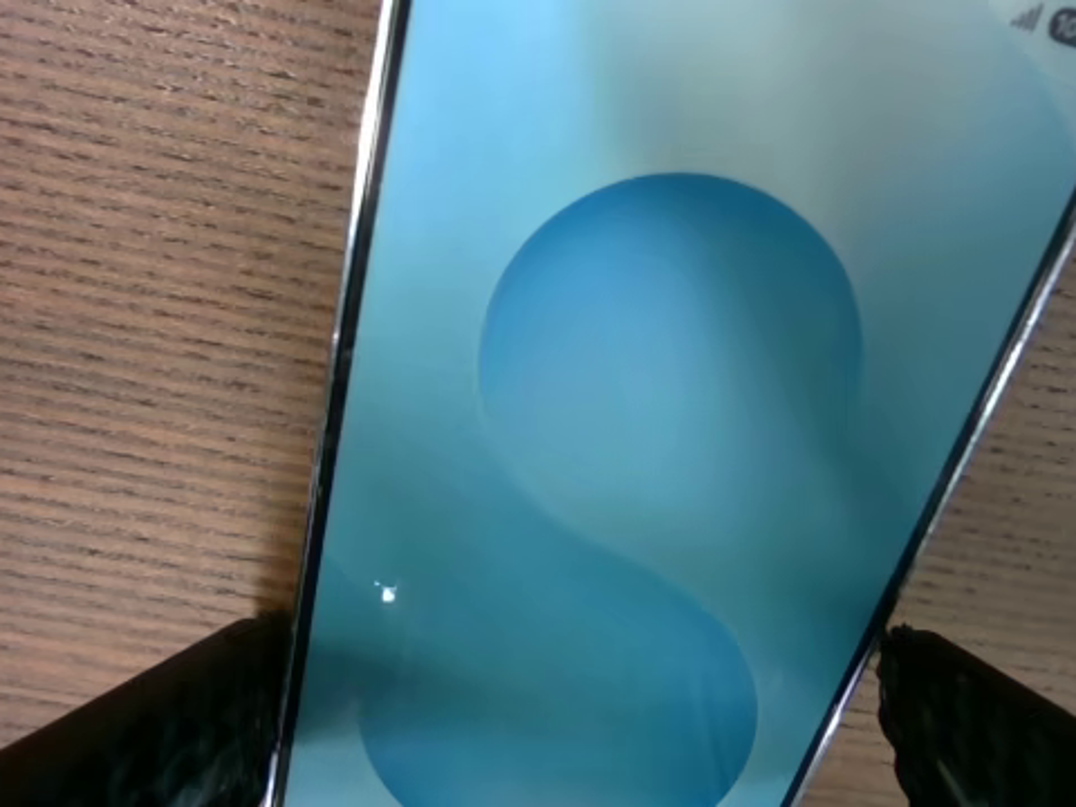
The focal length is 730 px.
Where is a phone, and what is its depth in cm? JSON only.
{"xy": [720, 209], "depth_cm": 7.5}
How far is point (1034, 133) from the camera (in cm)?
7.4
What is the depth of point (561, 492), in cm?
8.6
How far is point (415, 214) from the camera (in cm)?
7.6
